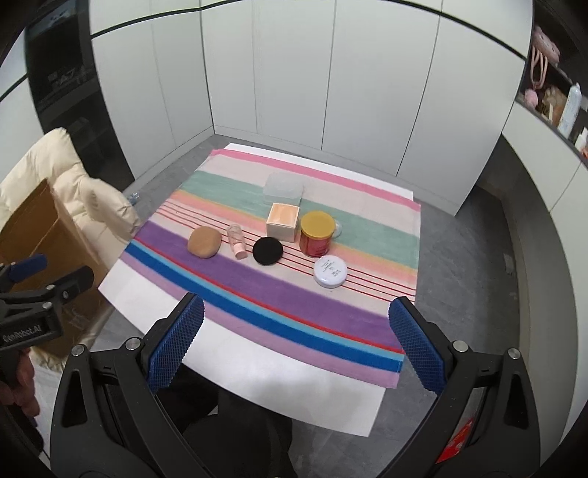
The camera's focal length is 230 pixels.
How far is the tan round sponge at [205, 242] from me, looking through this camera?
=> 388 millimeters
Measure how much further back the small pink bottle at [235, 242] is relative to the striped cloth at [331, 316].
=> 60 millimeters
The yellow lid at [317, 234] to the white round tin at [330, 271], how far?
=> 65 millimeters
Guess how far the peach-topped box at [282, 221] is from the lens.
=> 386 millimeters
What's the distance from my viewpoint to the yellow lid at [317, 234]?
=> 351 millimeters
